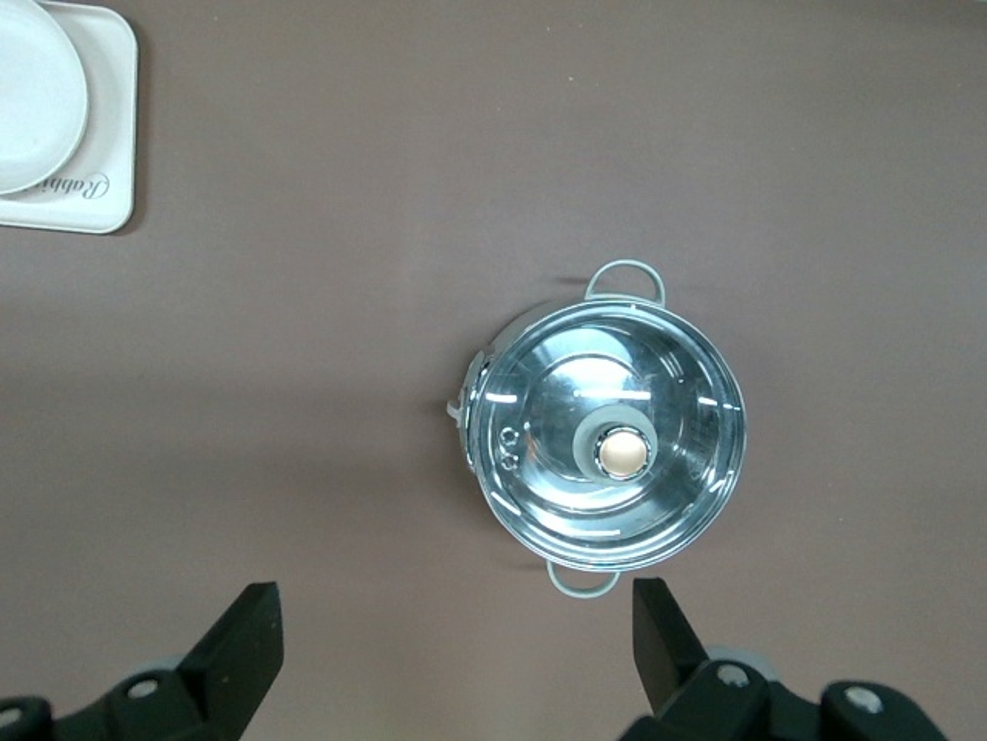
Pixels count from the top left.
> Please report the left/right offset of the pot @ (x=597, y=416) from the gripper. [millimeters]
It's 96mm to the right.
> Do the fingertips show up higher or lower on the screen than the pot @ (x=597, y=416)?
The fingertips are lower in the frame.
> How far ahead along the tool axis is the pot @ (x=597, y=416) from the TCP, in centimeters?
Around 32.5cm to go.
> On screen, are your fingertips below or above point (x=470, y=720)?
In the image, the fingertips are above point (x=470, y=720).
